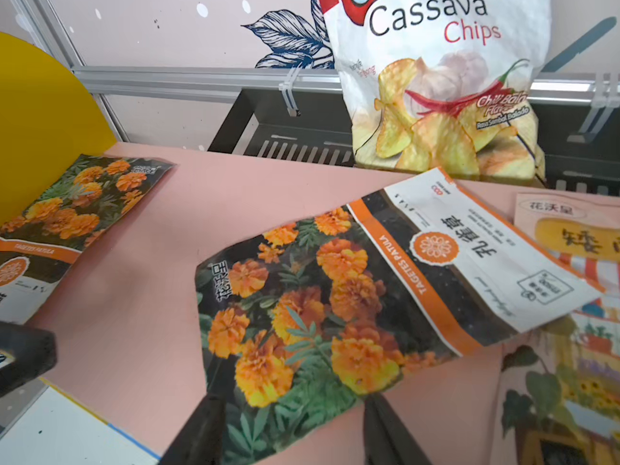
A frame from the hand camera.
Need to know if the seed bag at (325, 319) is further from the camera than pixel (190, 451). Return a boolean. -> true
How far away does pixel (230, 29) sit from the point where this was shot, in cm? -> 41.2 centimeters
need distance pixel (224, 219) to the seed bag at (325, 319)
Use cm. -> 10.7 centimeters
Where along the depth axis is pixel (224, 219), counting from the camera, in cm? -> 22.6 centimeters
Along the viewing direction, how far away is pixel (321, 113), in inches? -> 14.5 inches
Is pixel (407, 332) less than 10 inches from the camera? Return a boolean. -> true
